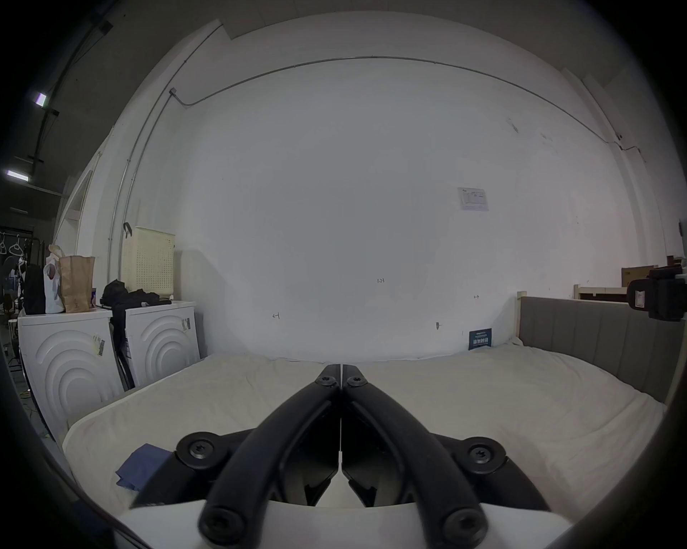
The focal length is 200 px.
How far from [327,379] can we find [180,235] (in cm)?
186.0

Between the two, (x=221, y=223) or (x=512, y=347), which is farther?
(x=221, y=223)

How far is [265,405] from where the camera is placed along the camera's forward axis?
0.597 meters

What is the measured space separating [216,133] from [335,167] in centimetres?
127.5

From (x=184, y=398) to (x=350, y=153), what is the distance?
5.239 feet

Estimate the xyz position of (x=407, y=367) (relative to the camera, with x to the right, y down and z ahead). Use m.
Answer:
(0.323, 0.474, 0.938)

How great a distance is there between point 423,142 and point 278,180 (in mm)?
1038

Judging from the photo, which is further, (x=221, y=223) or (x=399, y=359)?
(x=221, y=223)

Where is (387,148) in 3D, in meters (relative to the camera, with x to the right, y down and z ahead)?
(0.297, -0.849, 1.187)

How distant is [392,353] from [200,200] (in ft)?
5.891

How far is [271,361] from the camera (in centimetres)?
103.7

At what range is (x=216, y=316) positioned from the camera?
1251 mm

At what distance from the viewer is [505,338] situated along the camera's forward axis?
3.432 feet

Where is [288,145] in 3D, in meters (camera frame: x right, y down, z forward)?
(-0.396, -0.938, 1.257)

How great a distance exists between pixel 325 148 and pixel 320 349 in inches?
51.61

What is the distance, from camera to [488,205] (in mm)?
1104

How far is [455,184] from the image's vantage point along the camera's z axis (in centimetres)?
113.4

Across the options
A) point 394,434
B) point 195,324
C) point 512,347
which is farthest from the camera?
point 195,324

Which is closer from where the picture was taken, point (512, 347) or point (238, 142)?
point (512, 347)

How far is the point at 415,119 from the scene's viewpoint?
1177mm

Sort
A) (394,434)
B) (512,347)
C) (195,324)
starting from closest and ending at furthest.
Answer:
(394,434) < (512,347) < (195,324)

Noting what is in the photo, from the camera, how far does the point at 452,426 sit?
0.435m

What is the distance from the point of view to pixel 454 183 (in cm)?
113.4
